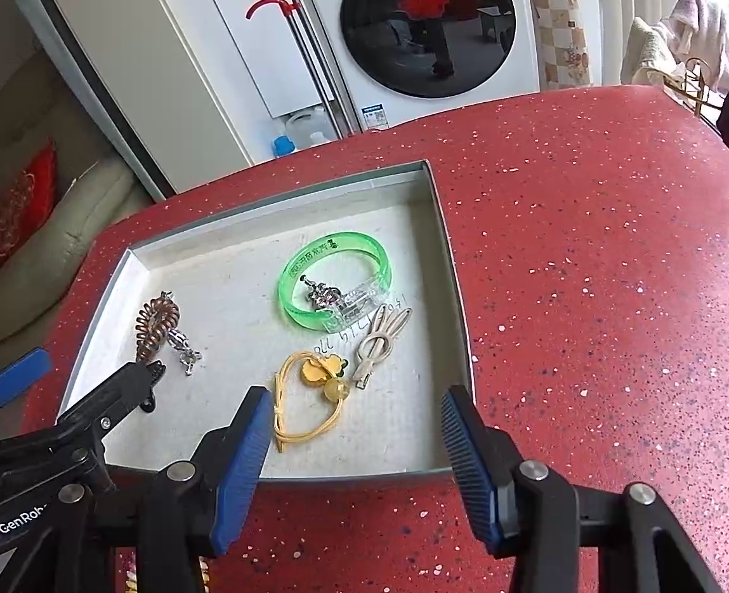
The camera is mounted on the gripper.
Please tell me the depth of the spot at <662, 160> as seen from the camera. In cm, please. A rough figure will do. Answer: 25 centimetres
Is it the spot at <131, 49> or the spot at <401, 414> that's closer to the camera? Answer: The spot at <401, 414>
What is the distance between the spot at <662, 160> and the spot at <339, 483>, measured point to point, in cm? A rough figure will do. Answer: 35 centimetres
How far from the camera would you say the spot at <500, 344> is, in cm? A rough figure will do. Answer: 21 centimetres
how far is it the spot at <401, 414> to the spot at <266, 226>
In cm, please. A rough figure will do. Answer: 20 centimetres
